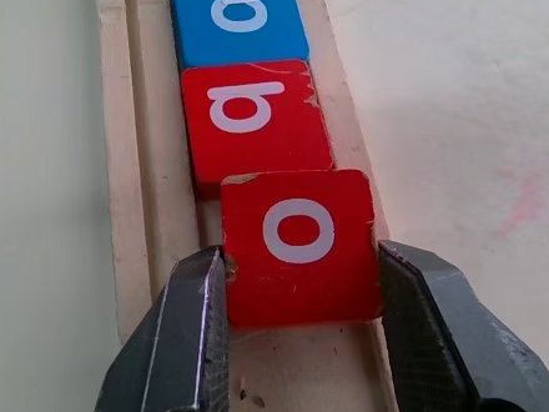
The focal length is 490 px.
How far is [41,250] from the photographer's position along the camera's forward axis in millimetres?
106

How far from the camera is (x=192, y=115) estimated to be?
4.36 inches

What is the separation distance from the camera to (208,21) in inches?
4.82

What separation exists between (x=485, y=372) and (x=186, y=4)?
0.107m

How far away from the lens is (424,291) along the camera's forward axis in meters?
0.075

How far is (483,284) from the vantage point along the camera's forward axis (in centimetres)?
11.5

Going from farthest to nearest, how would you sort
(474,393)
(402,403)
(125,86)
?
(125,86), (402,403), (474,393)

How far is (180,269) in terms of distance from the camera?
0.282 feet

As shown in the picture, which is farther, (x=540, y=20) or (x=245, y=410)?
(x=540, y=20)

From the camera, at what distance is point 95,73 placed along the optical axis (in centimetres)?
12.6

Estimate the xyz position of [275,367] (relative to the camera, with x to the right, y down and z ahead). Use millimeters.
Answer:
(0, 33, 99)

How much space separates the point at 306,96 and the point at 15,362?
0.086m

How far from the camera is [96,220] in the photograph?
0.110 metres

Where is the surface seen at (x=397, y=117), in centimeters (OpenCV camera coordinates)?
(3.2, -2.3, 13.1)

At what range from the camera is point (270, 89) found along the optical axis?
116mm

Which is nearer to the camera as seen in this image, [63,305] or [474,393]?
[474,393]

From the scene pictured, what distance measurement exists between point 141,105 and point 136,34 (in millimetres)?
21

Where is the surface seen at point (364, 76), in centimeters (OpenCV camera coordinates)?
(2.4, -3.5, 13.6)

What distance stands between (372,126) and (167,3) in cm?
6.3

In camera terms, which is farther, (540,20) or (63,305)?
(540,20)

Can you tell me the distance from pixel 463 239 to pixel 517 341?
0.187ft

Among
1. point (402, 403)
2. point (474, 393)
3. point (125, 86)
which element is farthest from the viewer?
point (125, 86)
